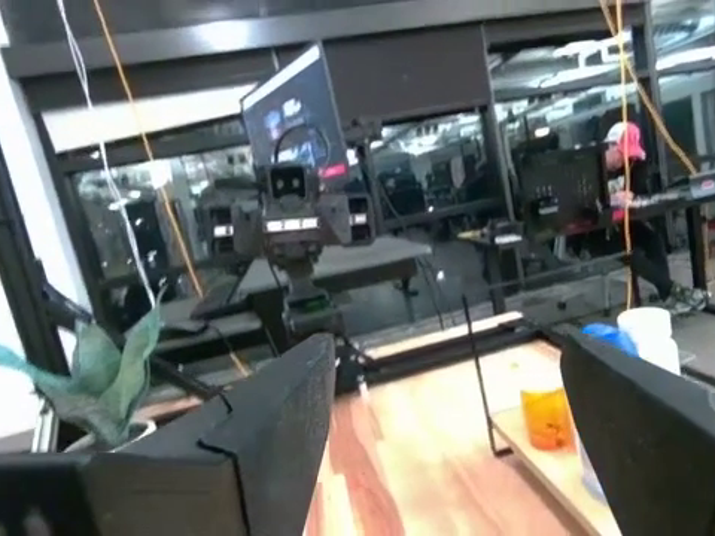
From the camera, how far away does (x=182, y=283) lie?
3.687 metres

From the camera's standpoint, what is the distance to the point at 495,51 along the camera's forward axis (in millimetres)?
3657

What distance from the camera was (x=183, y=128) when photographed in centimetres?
359.4

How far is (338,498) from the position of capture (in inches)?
19.99

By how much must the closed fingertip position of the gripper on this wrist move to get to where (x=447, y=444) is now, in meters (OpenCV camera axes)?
(0.085, 0.189, 0.452)

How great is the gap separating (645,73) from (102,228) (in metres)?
4.500

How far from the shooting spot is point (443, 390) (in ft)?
2.311

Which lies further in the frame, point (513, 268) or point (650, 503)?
point (513, 268)

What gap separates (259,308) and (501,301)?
1993mm

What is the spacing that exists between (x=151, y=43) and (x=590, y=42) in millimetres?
3268

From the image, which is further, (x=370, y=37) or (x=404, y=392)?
(x=370, y=37)

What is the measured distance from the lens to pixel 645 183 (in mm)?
2679

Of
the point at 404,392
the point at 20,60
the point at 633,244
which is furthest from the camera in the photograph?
the point at 20,60

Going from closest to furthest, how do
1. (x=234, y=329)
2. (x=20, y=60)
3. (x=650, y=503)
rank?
(x=650, y=503) → (x=234, y=329) → (x=20, y=60)

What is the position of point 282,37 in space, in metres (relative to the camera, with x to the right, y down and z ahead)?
(-0.518, -1.618, 3.466)

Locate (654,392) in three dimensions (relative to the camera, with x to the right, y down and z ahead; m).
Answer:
(0.046, 0.019, 0.070)

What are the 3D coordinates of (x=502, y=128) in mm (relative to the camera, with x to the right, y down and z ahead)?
(1140, -1088, 3678)

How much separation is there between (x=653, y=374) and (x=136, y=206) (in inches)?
155.12

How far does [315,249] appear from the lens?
1.976 feet

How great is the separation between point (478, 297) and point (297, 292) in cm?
317.0

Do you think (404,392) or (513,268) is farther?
(513,268)

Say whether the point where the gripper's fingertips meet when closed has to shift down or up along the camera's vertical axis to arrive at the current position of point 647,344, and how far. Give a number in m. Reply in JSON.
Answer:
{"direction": "down", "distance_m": 0.050}

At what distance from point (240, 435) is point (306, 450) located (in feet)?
0.080

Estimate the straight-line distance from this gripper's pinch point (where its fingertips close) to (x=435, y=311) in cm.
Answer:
363.6

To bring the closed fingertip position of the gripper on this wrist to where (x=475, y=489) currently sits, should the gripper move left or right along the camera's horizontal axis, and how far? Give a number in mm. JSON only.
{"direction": "right", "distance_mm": 95}

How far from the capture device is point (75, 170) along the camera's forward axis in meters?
3.536

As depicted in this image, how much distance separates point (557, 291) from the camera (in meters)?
3.649
